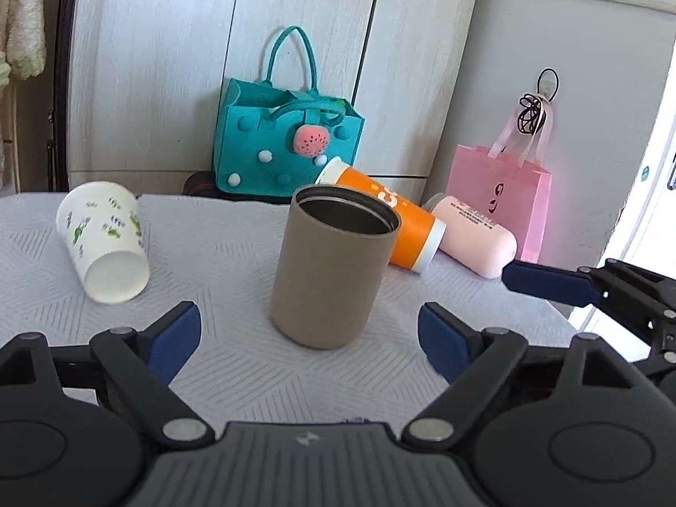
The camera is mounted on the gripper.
Operator: In this photo, which way should my eyes move to go from the pink cup seen at (471, 237) to the tan metal cup seen at (331, 271), right or left?
Robot: Left.
Operator: Suppose we store range-from-camera for the pink cup seen at (471, 237) and the tan metal cup seen at (331, 271). Which gets the maximum of the two ranges, the tan metal cup seen at (331, 271) or the pink cup seen at (471, 237)?
Robot: The pink cup.
Operator: Pulled directly away from the camera, would the tan metal cup seen at (331, 271) lead the way ahead of the pink cup seen at (471, 237)?
Robot: No.
Operator: If someone behind the camera can't find the pink cup seen at (471, 237), should I say check to the left or right of the tan metal cup seen at (331, 271)?
Robot: Right.
